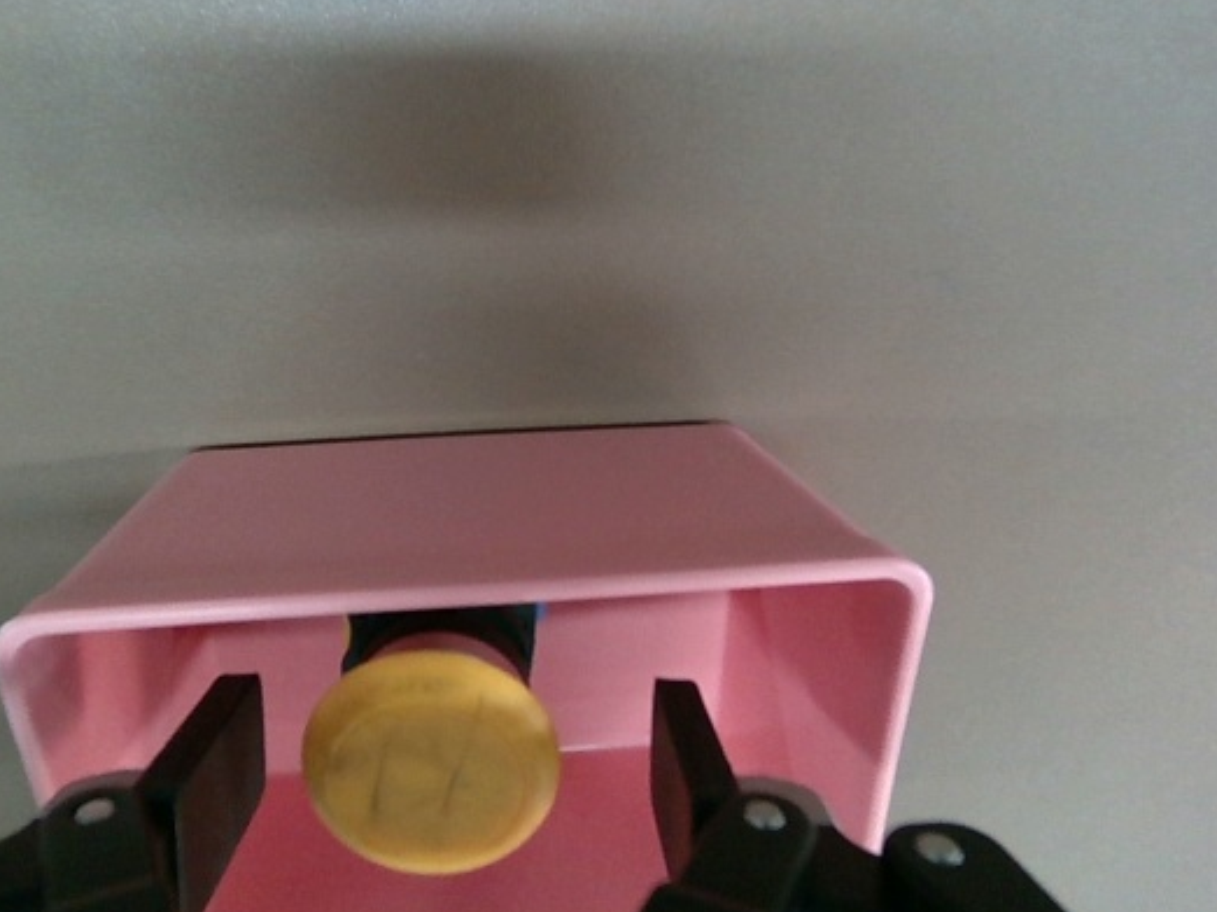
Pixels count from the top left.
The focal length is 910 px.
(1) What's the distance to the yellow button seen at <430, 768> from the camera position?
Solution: Around 13 cm.
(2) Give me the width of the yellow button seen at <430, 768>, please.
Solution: That'd be about 4 cm.
